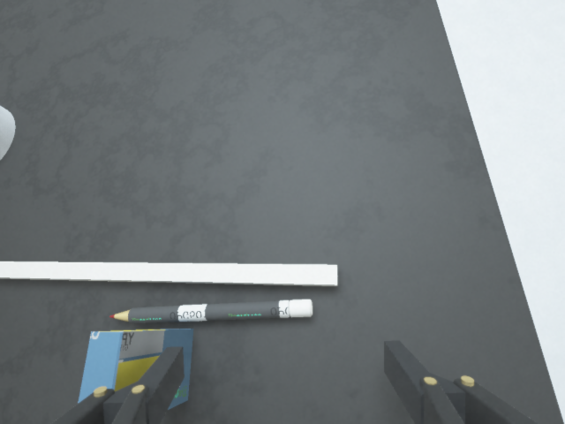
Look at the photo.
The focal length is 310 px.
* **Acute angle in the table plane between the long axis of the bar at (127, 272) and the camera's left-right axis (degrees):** 2
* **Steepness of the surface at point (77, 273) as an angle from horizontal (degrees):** 0
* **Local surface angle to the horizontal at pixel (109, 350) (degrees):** 0
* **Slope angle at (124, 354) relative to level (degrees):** 89
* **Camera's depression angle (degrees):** 68
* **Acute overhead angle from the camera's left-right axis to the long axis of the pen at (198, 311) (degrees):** 2
